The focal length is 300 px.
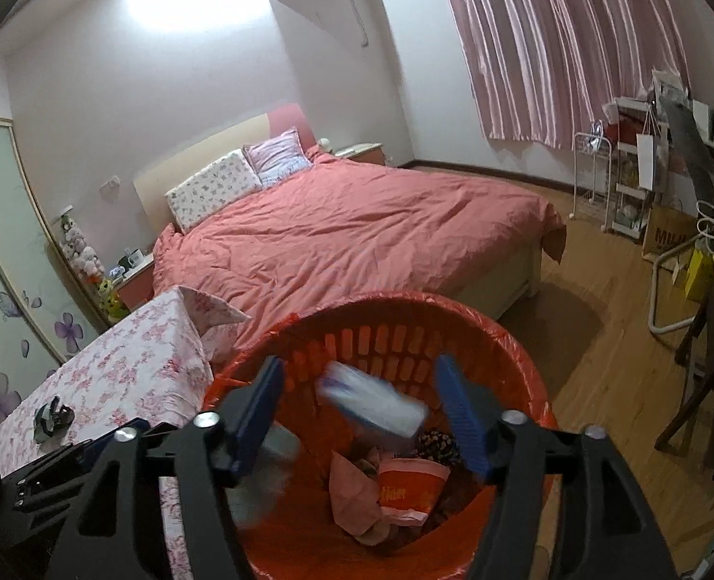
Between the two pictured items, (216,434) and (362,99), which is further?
(362,99)

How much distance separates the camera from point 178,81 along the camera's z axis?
62.20 inches

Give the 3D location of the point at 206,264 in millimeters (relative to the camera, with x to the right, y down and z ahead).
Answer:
(-671, -110, 1210)

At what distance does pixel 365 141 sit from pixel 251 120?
1129mm

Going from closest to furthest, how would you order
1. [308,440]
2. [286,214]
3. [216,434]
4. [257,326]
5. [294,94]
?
1. [216,434]
2. [308,440]
3. [257,326]
4. [286,214]
5. [294,94]

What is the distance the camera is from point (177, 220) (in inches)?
69.78

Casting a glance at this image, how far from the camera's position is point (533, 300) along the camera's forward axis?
1.12 meters

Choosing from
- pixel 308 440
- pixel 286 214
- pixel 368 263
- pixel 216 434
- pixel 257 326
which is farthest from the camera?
pixel 286 214

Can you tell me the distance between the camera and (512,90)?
161.0 cm

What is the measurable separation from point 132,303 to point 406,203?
2.00 m

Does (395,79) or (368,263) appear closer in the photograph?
(368,263)

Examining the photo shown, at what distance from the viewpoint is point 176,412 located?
230 millimetres

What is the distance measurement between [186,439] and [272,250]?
1.11 meters

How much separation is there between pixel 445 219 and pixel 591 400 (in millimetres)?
787

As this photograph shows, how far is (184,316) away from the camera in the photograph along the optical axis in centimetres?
39.9

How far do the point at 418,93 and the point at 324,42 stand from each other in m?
1.04

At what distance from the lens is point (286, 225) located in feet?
4.25

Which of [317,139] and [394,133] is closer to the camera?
[317,139]

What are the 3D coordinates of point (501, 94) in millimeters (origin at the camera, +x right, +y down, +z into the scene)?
(1101, -1499, 1722)

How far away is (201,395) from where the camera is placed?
0.29 meters

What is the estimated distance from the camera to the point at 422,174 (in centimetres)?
133.6

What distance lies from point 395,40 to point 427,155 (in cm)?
129.4

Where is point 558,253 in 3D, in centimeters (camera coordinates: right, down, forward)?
(80.7, -14.2, 98.9)
